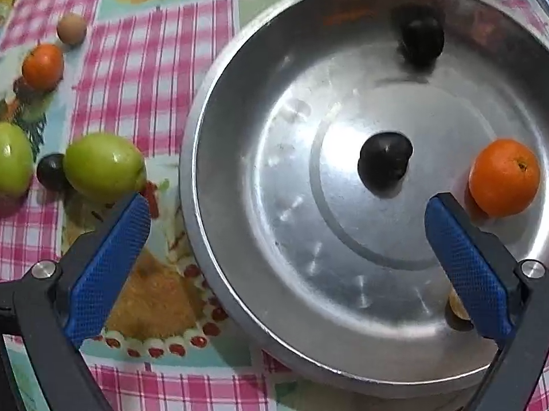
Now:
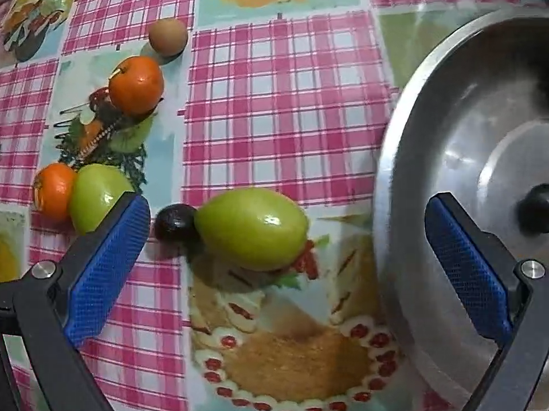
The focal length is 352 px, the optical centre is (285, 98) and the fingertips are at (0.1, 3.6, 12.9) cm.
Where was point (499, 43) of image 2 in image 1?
[342, 9]
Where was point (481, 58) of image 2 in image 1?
[321, 22]
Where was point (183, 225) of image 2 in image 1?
[55, 169]
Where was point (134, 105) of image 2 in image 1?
[39, 82]
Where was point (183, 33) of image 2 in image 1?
[83, 26]
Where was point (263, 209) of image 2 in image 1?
[109, 151]
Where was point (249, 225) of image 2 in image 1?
[98, 164]
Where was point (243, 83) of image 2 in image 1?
[121, 61]
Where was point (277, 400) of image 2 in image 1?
[124, 336]
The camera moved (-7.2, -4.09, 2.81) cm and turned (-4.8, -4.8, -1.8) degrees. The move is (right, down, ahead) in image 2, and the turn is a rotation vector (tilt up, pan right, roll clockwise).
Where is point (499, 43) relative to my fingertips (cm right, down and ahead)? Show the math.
Same point in image 1: (342, 9)
Lens distortion: too large to triangulate
Depth by eye ≈ 17.7 cm
Right of the camera ≈ 12.6 cm
Down from the camera ≈ -3.2 cm
From the fingertips = (right, down, depth) - fingertips = (12.6, -3.2, 17.7) - (0.1, 3.6, 12.9) = (12.5, -6.8, 4.8) cm
Between the fingers? no
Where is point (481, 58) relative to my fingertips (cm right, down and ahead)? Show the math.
Same point in image 1: (321, 22)
Lens distortion: too large to triangulate
Depth by eye ≈ 17.8 cm
Right of the camera ≈ 11.2 cm
Down from the camera ≈ -2.3 cm
From the fingertips = (right, down, depth) - fingertips = (11.2, -2.3, 17.8) - (0.1, 3.6, 12.9) = (11.1, -5.9, 4.9) cm
Between the fingers? no
